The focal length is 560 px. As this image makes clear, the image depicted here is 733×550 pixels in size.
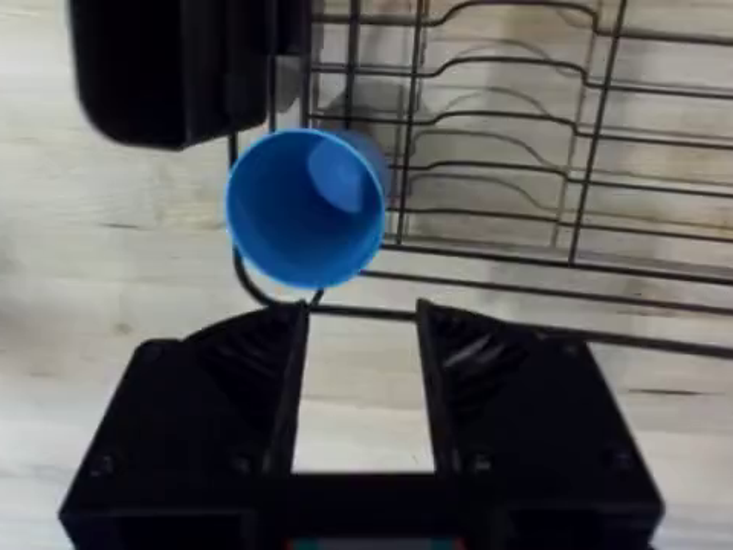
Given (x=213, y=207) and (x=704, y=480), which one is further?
(x=704, y=480)

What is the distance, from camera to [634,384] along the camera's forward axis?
0.40 meters

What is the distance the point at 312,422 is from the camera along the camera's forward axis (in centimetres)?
44.8

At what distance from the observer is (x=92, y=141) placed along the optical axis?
15.10 inches

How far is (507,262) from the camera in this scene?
1.253 ft

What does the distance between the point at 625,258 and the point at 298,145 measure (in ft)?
0.74

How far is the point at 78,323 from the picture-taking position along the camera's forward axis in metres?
0.44

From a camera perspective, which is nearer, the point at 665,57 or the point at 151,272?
the point at 665,57

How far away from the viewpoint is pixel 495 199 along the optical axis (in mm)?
367

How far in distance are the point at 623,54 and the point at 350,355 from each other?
26.7cm

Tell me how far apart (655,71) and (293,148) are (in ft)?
0.71

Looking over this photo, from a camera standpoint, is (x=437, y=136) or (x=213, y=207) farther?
(x=213, y=207)

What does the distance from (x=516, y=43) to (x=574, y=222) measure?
0.12m

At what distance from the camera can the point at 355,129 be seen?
1.177 ft

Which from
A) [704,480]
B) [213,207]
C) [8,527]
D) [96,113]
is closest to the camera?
[96,113]

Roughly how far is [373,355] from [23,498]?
14.51 inches

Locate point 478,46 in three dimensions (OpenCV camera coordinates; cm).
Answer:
(6.7, -13.7, 33.3)

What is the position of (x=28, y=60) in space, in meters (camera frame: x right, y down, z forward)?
(-0.227, -0.144, 0.368)

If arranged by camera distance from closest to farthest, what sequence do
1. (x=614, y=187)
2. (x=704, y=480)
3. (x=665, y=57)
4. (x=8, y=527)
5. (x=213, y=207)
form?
(x=665, y=57), (x=614, y=187), (x=213, y=207), (x=704, y=480), (x=8, y=527)

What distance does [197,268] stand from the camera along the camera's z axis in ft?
1.34

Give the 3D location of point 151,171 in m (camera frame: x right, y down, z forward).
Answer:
(-0.150, -0.072, 0.387)

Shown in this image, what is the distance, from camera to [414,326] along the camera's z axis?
1.334 ft

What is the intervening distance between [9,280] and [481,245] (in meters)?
0.36
